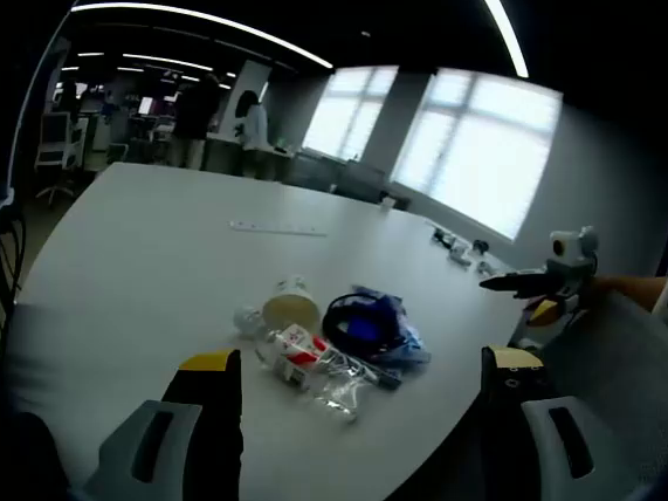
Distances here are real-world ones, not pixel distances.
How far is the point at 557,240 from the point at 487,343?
29.3 cm

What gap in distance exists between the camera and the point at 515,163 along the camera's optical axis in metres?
1.860

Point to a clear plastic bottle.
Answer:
(305, 357)

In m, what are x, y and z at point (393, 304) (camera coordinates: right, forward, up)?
(0.099, 0.400, -0.091)

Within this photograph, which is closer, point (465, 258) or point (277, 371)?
point (277, 371)

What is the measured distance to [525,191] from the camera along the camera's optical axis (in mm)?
1800

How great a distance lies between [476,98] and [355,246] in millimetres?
2660

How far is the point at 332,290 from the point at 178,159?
8.660 feet

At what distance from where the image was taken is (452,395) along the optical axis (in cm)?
28.8

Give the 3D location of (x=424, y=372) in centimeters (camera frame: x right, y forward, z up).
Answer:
(13.2, 32.4, -18.5)

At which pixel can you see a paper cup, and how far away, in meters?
(290, 307), 0.297 meters

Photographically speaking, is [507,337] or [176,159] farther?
[176,159]

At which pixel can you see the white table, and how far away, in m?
(153, 275), 0.305 m

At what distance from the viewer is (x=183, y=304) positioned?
0.939 ft

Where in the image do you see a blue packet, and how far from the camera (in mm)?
(410, 343), 316 mm

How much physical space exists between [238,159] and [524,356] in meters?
3.412

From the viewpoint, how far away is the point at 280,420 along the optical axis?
0.198m

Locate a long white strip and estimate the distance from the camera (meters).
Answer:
(279, 230), 0.648 meters

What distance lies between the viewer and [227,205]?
2.241 ft

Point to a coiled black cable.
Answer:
(352, 310)

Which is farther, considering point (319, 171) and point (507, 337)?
point (319, 171)

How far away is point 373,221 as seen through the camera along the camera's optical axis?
1148 mm

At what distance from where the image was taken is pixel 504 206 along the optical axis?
1.970 metres
